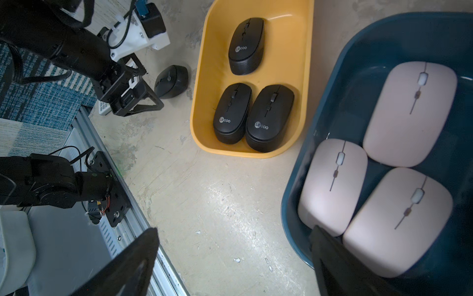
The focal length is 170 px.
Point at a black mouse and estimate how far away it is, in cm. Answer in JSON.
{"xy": [247, 44], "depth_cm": 27.0}
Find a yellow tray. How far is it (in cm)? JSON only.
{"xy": [288, 16], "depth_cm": 27.2}
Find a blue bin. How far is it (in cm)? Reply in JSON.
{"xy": [419, 28], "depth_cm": 16.3}
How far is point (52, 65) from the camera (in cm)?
46.3
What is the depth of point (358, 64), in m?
0.21
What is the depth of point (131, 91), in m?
0.27
